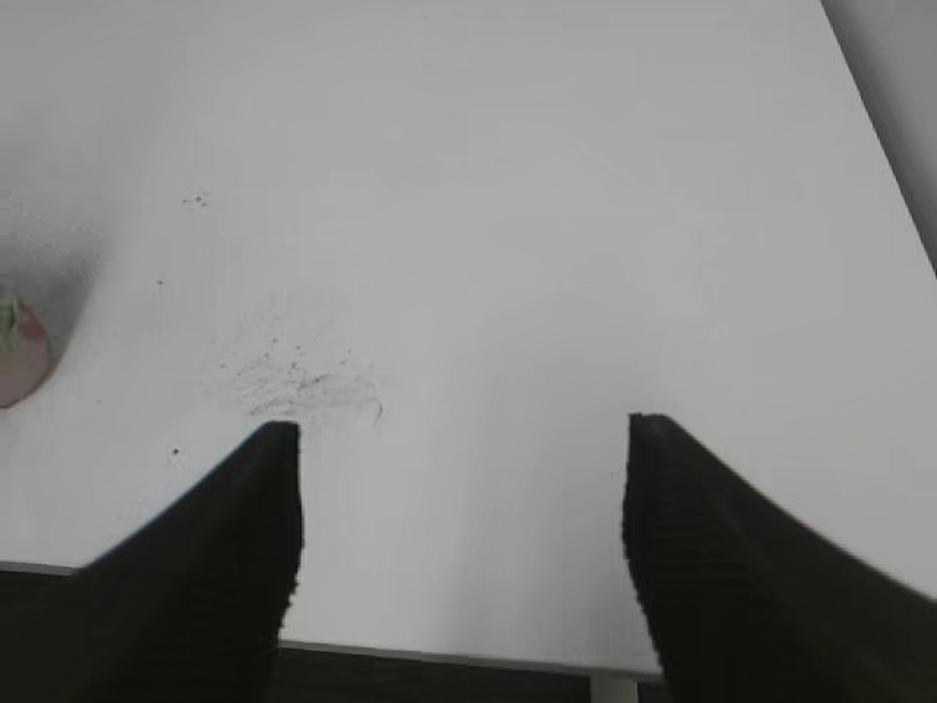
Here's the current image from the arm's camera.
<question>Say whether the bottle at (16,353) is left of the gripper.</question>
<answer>yes</answer>
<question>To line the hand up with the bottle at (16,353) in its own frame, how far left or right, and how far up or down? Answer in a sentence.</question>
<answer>The sideways and vertical offset from the gripper's axis to the bottle at (16,353) is 23.5 centimetres left and 10.1 centimetres down.</answer>
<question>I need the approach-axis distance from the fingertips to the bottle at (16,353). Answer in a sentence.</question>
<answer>Moving straight along its axis, the tool tip reaches the level of the bottle at (16,353) after 25.3 centimetres.</answer>
